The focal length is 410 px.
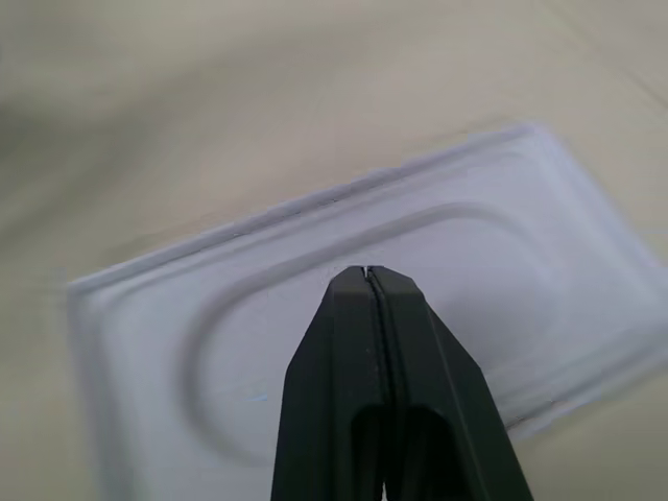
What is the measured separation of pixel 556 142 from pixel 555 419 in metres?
0.105

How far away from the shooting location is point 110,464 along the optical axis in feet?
0.390

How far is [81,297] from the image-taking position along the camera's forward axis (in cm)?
14.2

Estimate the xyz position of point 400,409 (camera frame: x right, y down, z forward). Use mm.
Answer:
(10, 22, 58)

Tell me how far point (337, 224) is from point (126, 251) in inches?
3.07

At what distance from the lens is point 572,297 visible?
0.135 metres

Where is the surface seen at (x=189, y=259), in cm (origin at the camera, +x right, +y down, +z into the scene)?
(-4.9, 0.3, 14.5)

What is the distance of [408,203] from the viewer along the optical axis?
5.95 inches

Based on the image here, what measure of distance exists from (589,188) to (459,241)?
5.6 centimetres

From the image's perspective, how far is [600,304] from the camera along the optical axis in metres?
0.133

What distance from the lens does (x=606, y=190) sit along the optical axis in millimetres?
152

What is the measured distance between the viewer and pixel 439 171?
0.516 ft

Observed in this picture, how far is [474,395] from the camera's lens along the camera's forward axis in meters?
0.061

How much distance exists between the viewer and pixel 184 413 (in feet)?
0.404

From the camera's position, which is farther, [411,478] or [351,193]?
[351,193]

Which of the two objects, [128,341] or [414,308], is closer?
[414,308]

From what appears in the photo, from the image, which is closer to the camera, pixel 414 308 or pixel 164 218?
pixel 414 308

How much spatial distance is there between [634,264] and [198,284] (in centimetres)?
14.9

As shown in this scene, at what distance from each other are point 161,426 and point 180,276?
4.8 centimetres

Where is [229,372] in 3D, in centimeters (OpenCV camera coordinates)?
(-3.1, 3.8, 12.8)

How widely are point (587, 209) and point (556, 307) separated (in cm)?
4.2
